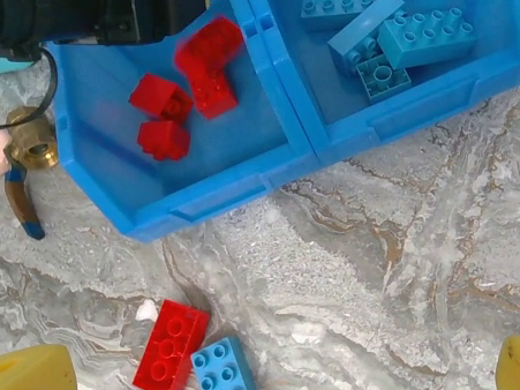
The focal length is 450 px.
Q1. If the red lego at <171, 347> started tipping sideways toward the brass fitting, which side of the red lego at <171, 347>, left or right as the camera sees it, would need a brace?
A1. left

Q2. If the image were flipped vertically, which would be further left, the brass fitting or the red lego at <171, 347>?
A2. the brass fitting

